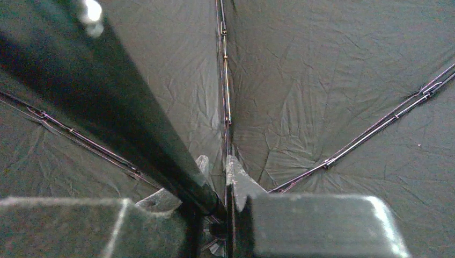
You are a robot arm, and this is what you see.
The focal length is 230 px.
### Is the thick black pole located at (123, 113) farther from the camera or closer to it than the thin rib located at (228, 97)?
closer

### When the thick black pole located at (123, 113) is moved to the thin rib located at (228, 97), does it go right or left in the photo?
right

